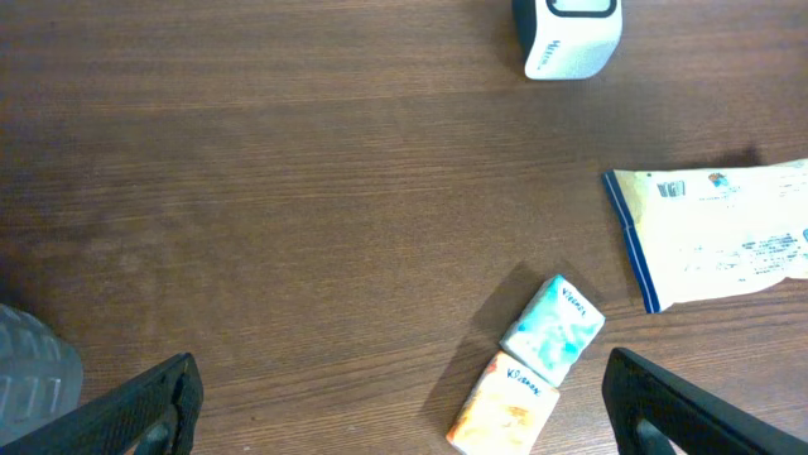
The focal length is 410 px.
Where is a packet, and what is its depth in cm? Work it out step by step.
Location: (713, 221)
Opposite edges: (705, 169), (713, 298)
Size in the image = sqrt((713 - 705)**2 + (298 - 169)**2) = 129 px
Actual size ~ 12.5 cm
Distance = focal length * actual size / size in the image = 410 * 12.5 / 129 = 39.7 cm
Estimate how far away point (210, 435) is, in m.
0.297
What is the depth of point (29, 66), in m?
0.383
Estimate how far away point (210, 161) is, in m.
0.371
